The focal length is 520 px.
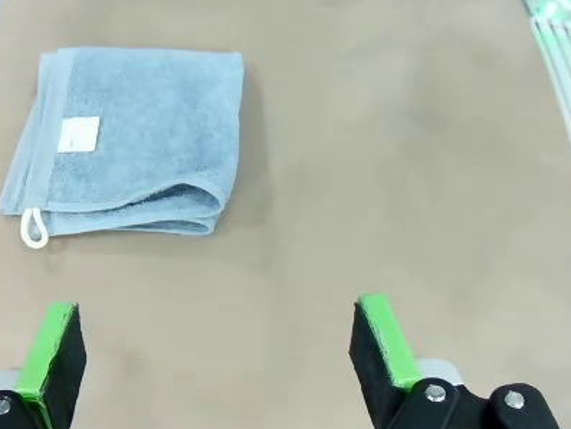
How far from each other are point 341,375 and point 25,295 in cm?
24.3

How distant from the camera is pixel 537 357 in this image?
0.380 m

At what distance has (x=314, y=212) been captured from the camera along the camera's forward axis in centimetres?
41.1

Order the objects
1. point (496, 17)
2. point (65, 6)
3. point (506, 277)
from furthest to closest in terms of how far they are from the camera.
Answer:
1. point (496, 17)
2. point (65, 6)
3. point (506, 277)

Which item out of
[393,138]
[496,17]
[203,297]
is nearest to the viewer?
[203,297]

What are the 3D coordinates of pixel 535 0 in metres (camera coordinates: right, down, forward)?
(0.418, -0.333, 0.733)

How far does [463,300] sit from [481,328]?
0.027 m

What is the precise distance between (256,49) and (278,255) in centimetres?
20.2

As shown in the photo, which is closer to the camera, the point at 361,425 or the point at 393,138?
the point at 361,425

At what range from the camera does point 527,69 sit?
0.500m

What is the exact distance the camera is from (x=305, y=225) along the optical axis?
15.98 inches

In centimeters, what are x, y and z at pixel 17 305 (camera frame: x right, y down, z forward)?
(-20.0, 7.3, 35.6)

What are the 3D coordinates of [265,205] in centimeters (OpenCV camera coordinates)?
(-1.6, -0.7, 41.0)

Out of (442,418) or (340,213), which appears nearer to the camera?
(442,418)

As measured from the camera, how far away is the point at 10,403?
90mm

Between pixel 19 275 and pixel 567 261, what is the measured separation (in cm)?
45.6

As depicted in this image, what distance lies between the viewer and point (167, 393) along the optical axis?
34.5 cm

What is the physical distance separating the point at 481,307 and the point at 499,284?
0.027 metres

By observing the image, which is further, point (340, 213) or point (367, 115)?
point (367, 115)

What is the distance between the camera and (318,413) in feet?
1.151

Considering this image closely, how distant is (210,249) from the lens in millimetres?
390

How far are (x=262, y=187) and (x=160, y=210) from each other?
0.083 metres

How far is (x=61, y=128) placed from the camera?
412 millimetres
